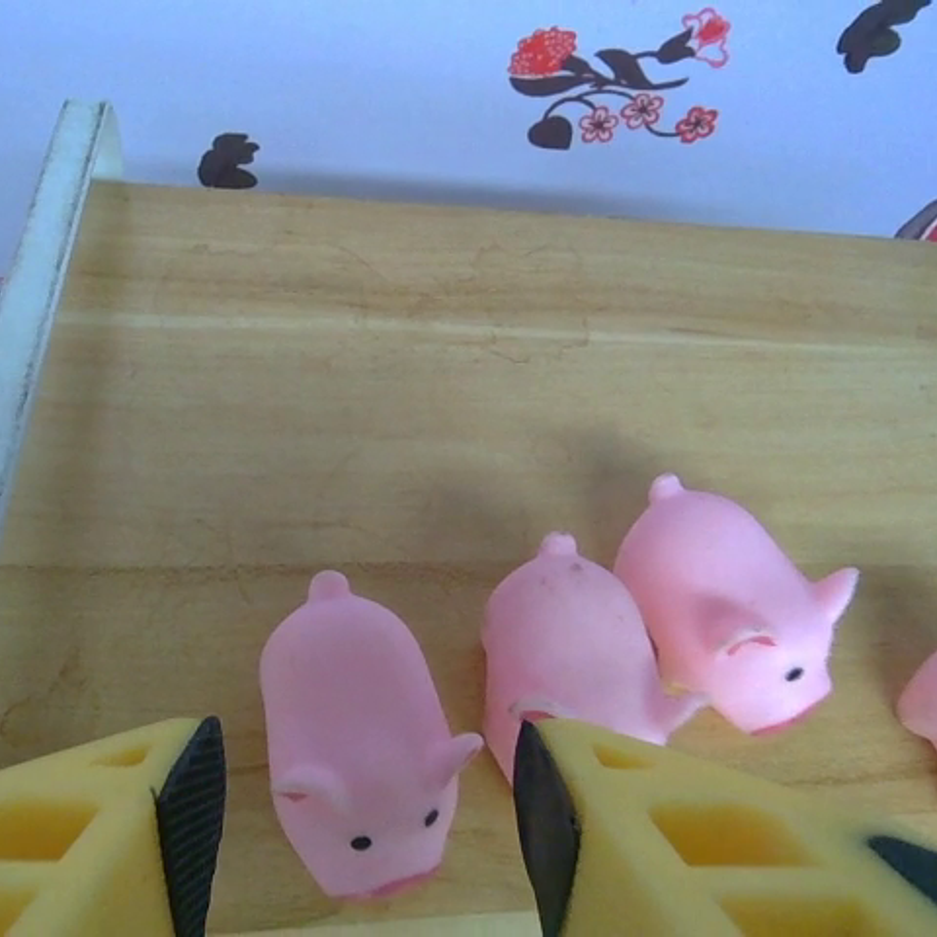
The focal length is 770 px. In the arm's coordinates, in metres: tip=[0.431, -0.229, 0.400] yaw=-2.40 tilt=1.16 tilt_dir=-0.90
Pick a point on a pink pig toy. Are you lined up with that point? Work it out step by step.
Pink pig toy: pixel (366, 756)
Spot straight below the gripper: (350, 758)
Offset right in the picture ~ 0.003 m
Offset up in the picture ~ 0.000 m
Picture right, in the arm's axes = (cos(yaw), sin(yaw)) = (cos(-2.40), sin(-2.40)) = (-0.737, -0.675)
Picture up, in the arm's axes = (-sin(yaw), cos(yaw)) = (0.675, -0.737)
Move = offset right * picture right + offset up * picture up = 0.003 * (-0.737, -0.675) + 0.000 * (0.675, -0.737) = (-0.002, -0.002) m
Target = tip + move = (0.431, -0.229) + (-0.002, -0.002) = (0.429, -0.231) m
Length of the move = sqrt((-0.002)**2 + (-0.002)**2) = 0.003 m
Lined up (within 0.02 m)? 0.003 < 0.02, so yes
